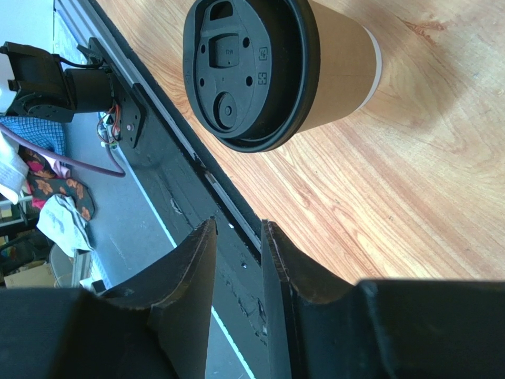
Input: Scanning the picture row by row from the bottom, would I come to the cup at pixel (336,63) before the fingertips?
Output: no
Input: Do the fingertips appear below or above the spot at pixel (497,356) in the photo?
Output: above
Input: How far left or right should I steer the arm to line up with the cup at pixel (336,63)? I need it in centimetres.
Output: right by 4.9 centimetres
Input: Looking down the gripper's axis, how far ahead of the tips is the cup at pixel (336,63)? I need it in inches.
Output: around 2.8 inches
